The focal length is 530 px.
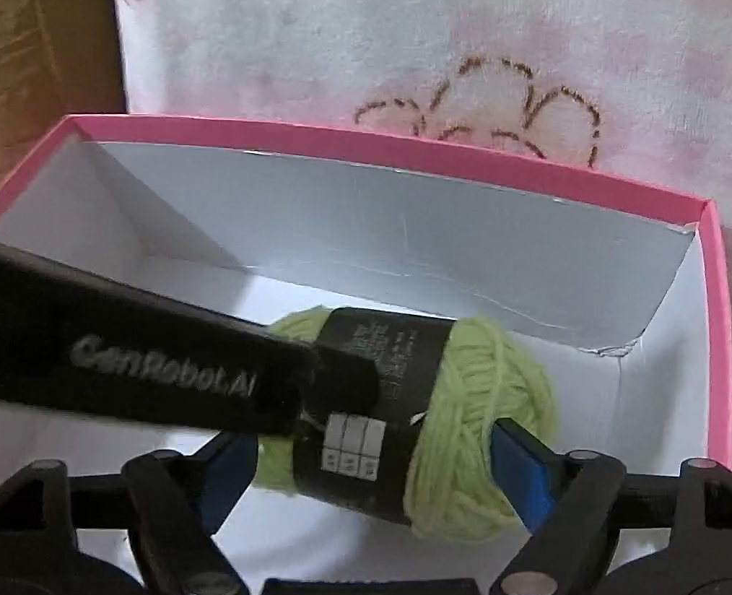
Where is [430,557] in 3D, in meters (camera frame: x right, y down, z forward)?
(0.025, 0.102, 0.194)

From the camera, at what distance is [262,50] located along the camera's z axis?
181 mm

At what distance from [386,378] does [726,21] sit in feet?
0.482

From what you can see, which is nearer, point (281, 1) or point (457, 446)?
point (457, 446)

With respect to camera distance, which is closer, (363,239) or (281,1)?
(281,1)

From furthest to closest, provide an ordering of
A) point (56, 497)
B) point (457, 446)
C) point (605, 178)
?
point (605, 178), point (457, 446), point (56, 497)

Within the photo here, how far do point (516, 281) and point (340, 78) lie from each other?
10.3 cm

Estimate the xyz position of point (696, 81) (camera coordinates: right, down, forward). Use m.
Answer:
(0.104, -0.069, 0.137)

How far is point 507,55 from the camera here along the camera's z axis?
0.517 feet

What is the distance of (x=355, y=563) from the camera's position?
0.199 metres

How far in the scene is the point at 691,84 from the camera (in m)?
0.138

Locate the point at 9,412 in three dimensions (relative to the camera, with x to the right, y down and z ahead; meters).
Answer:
(-0.173, 0.055, 0.215)

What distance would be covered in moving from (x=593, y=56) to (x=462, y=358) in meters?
0.105

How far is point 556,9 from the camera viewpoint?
142 millimetres

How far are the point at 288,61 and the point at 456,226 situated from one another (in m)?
0.087

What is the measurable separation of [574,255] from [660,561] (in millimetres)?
143

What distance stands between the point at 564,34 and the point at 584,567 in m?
0.150

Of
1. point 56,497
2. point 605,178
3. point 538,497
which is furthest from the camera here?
point 605,178

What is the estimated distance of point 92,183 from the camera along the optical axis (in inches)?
9.67

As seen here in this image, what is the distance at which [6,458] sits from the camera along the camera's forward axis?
21.3 cm

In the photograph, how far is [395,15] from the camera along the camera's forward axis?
0.522ft

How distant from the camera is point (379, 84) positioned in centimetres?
17.8

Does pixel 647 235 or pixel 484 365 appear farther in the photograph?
pixel 647 235
